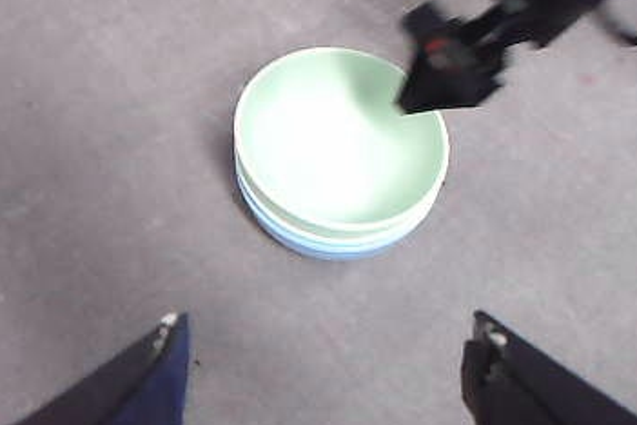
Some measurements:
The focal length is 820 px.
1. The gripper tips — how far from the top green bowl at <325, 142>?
17.6 in.
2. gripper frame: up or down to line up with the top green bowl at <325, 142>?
Down.
